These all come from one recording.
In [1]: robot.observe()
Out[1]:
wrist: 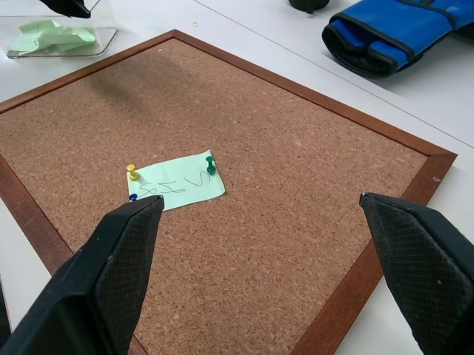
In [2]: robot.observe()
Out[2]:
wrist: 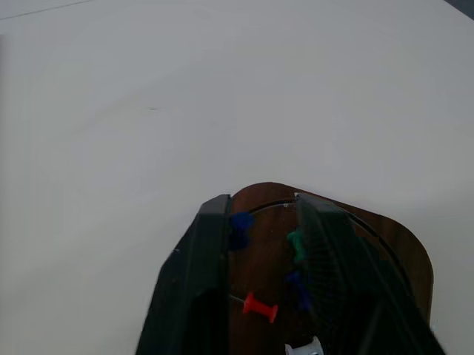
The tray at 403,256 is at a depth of one hundred twenty-six millimetres.
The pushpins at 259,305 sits one hundred twenty-one millimetres from the camera.
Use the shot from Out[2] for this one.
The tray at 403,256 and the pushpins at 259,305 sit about sixty-six millimetres from each other.
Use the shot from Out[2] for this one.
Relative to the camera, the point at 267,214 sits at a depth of one hundred forty-five millimetres.
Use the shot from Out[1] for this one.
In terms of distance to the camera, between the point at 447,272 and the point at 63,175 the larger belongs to the point at 63,175.
